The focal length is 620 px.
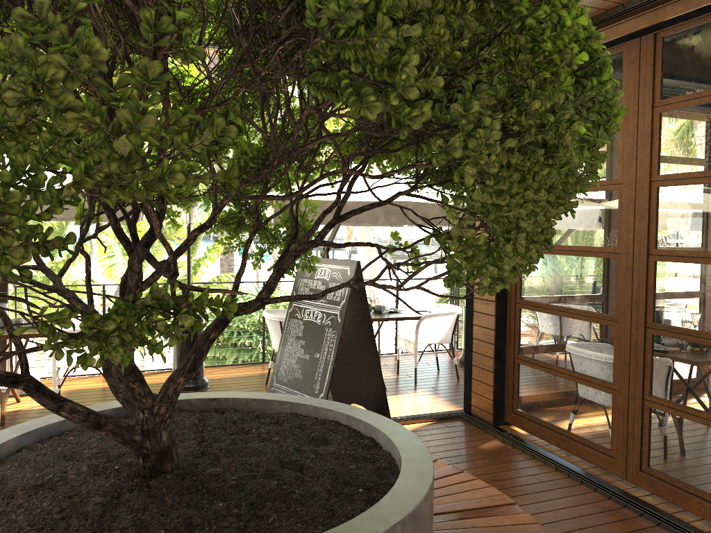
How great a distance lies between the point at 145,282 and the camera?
4.85ft

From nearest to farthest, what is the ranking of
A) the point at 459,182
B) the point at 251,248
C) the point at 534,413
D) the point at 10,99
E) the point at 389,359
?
the point at 10,99, the point at 459,182, the point at 534,413, the point at 389,359, the point at 251,248

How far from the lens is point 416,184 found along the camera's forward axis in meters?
2.11

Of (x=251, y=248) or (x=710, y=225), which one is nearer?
(x=710, y=225)

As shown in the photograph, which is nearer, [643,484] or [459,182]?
[459,182]

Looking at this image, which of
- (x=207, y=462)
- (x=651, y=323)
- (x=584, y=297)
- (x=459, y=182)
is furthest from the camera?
(x=584, y=297)

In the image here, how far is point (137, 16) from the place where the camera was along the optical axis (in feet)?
3.52

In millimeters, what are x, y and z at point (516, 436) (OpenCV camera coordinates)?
(1250, 1411, 4766)

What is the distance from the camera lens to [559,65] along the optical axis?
1.02 metres

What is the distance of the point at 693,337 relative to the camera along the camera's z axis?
3.50 meters

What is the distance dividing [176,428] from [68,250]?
1726 millimetres

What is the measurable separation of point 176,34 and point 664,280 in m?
3.64

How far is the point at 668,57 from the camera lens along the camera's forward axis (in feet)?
12.0

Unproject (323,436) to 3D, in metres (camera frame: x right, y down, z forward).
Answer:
(-0.12, 0.70, 2.37)

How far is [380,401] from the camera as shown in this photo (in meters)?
4.76

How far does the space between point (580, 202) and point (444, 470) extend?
2.36 meters

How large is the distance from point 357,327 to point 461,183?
12.2 ft

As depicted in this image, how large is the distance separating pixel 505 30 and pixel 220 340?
10.8m

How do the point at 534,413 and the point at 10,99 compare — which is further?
the point at 534,413

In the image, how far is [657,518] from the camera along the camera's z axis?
3445mm

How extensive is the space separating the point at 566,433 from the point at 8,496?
3.73 meters

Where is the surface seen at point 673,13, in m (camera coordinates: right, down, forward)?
(1.79, -1.36, 3.46)

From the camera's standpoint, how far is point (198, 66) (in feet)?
9.00
